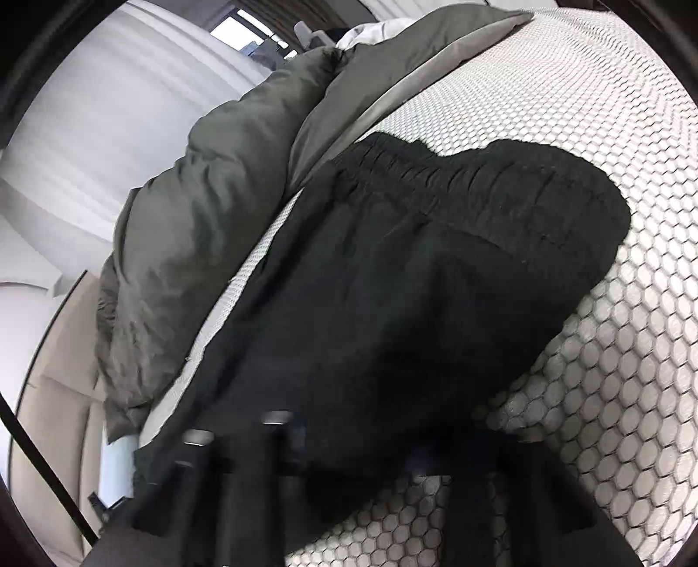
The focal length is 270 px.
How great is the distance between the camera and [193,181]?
0.36m

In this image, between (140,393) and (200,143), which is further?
(140,393)

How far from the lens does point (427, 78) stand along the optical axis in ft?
0.90

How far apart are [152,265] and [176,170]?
186mm

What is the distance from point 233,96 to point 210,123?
4.211ft

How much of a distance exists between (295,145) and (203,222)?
0.641 feet

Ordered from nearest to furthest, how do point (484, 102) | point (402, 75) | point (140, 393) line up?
1. point (484, 102)
2. point (402, 75)
3. point (140, 393)

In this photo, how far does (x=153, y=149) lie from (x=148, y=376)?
160.4 cm

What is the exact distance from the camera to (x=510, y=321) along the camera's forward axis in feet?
0.28

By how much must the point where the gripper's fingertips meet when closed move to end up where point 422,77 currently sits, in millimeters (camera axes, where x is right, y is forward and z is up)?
(88, 146, 350)

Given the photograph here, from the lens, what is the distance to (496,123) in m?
0.16

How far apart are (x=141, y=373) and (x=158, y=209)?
0.46 meters

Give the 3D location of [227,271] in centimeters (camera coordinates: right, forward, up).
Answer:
(-23.4, 44.3, 5.1)

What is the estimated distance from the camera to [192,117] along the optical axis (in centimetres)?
116.9

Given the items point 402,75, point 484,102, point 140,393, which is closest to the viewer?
point 484,102

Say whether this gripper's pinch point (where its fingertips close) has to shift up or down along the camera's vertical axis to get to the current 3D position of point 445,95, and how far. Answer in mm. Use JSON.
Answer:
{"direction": "up", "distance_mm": 283}

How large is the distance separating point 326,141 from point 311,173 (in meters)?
0.06

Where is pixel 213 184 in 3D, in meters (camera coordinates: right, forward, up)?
(-0.235, 0.362, 0.187)

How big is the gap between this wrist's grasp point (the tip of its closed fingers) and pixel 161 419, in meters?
0.70

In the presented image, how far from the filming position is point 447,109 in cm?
22.3

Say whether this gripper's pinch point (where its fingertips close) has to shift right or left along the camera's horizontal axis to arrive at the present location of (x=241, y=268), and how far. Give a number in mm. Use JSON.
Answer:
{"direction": "left", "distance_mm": 211}

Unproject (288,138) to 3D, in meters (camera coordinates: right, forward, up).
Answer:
(-0.117, 0.384, 0.269)

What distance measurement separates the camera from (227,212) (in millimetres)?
380

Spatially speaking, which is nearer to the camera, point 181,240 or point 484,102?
point 484,102

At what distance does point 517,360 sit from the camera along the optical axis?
0.279 ft

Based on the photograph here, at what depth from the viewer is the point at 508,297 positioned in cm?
8.9
